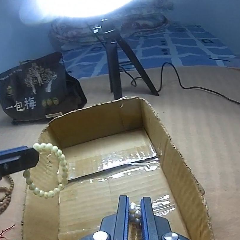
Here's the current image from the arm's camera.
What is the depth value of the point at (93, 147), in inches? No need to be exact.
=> 12 in
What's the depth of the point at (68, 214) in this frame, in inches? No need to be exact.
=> 8 in
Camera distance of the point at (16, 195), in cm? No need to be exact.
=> 26 cm
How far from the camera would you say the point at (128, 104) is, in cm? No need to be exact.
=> 29 cm
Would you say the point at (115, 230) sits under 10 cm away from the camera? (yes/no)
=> Yes
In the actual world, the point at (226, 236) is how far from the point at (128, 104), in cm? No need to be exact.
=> 24 cm
